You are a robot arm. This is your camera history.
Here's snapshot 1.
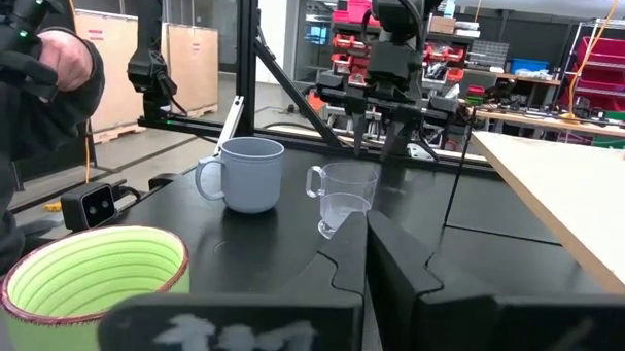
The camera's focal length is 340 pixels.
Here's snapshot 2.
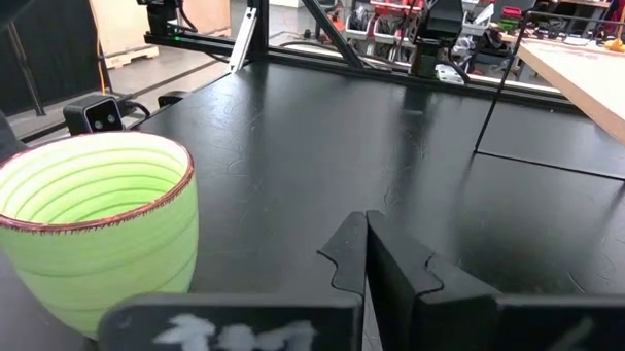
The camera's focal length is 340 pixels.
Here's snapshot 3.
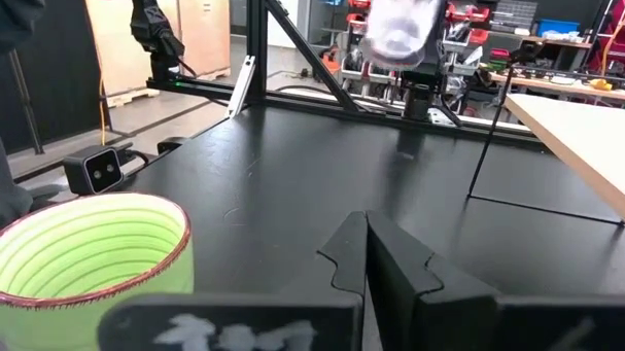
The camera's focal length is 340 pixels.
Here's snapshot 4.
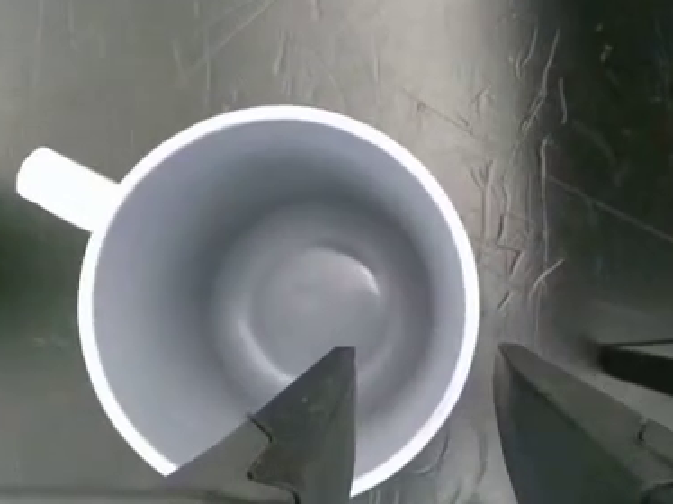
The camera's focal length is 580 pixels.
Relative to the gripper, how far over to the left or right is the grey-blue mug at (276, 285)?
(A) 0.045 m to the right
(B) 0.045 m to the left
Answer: B
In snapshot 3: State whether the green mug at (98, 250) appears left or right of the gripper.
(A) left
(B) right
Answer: A
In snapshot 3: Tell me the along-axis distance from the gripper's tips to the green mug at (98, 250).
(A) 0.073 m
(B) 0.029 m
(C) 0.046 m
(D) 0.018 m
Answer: A
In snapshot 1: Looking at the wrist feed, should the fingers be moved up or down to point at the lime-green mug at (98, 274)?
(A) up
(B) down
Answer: B
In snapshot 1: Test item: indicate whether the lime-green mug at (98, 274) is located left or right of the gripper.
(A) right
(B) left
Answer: B
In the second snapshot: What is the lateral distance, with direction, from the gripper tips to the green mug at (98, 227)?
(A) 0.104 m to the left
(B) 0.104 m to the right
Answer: A
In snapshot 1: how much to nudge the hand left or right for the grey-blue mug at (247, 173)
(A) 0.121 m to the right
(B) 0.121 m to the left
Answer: B
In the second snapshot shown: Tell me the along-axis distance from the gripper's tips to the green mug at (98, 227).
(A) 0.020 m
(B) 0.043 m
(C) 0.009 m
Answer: A
